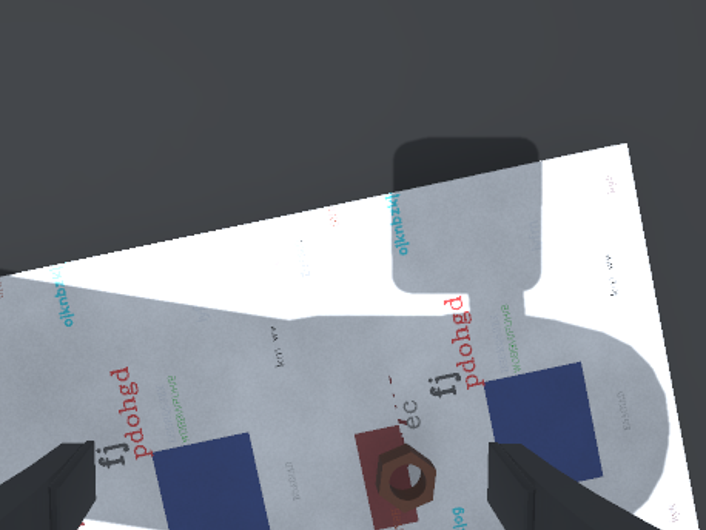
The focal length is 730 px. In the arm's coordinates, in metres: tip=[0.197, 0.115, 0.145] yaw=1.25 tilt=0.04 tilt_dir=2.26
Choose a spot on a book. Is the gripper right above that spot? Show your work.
Book: pixel (315, 382)
Where the gripper would land: (285, 380)
Gap right in the picture ≈ 0.009 m
Gap up in the picture ≈ 0.000 m
Picture right, in the arm's axes = (cos(yaw), sin(yaw)) = (cos(1.25), sin(1.25)) = (0.315, 0.949)
Picture up, in the arm's axes = (-sin(yaw), cos(yaw)) = (-0.949, 0.315)
Move = gap right * picture right + gap up * picture up = 0.009 * (0.315, 0.949) + 0.000 * (-0.949, 0.315) = (0.003, 0.009) m
Goal = tip + move = (0.197, 0.115) + (0.003, 0.009) = (0.200, 0.124) m
Distance to move = sqrt(0.003^2 + 0.009^2) = 0.009 m
Lined up (within 0.02 m)? 0.009 < 0.02, so yes
